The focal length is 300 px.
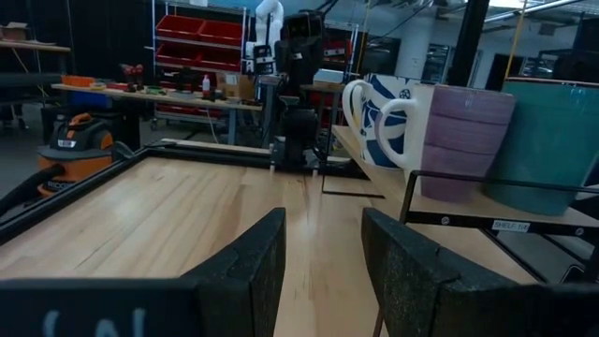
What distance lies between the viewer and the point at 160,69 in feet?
12.43

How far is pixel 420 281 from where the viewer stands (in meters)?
0.07

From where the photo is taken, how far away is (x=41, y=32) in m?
3.50

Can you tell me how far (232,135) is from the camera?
3.24 metres

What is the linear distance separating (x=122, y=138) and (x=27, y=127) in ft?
6.30

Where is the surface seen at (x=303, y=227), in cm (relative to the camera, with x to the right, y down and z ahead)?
(0.3, 9.4, 51.0)

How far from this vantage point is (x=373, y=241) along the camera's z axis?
92 mm

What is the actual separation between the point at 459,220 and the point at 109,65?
4459 millimetres

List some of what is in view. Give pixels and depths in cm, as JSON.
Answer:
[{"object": "mugs", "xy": [465, 140], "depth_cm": 25.1}]

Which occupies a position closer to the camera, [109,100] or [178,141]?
[178,141]

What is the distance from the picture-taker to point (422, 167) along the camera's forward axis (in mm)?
274

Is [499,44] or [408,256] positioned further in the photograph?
[499,44]

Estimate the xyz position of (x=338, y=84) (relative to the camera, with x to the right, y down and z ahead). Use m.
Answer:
(0.321, -0.769, 2.669)

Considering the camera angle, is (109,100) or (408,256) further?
(109,100)

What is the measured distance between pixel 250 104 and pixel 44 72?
2625 mm

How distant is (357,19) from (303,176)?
13.196ft

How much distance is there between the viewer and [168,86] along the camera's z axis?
11.034 feet

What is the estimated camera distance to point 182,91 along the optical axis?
10.389 ft
